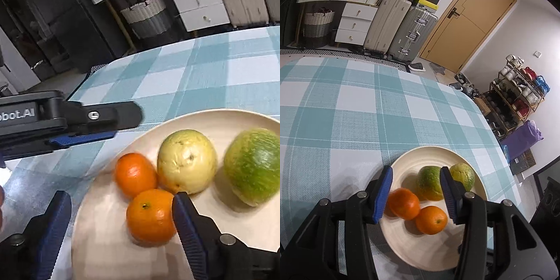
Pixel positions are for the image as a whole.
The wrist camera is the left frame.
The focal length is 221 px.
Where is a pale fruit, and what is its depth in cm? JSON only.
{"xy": [186, 160], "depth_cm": 14.8}
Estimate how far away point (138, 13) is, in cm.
144.5
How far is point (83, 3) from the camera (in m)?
1.57
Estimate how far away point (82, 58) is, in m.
2.05
